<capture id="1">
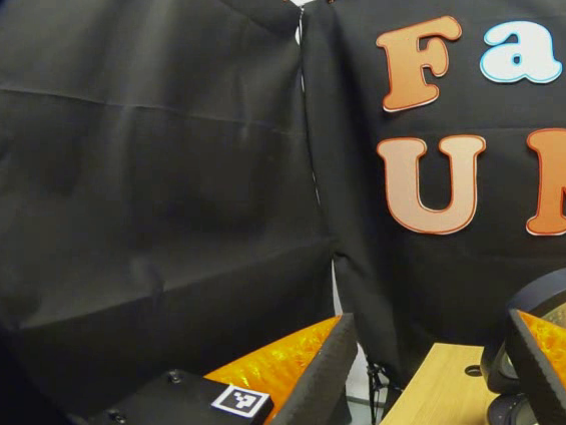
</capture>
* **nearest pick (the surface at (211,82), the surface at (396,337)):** the surface at (211,82)
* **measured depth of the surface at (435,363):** 74 cm
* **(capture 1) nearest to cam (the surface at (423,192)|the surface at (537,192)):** the surface at (537,192)
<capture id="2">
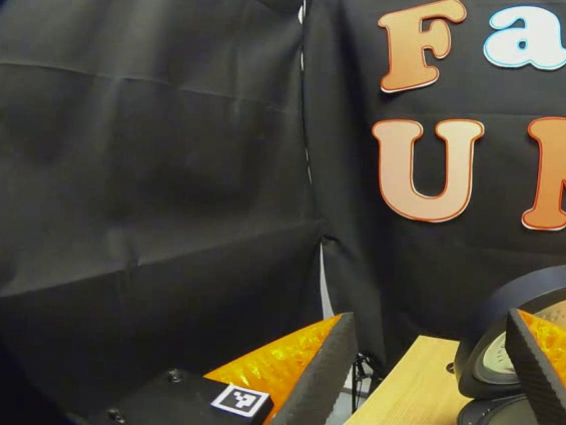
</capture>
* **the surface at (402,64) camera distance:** 81 cm
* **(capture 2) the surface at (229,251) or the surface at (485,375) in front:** the surface at (485,375)
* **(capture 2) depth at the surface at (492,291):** 74 cm
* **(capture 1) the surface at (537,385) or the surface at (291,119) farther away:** the surface at (291,119)
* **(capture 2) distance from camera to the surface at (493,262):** 72 cm
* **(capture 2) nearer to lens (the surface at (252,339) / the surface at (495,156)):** the surface at (495,156)
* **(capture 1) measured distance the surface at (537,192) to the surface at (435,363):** 62 cm
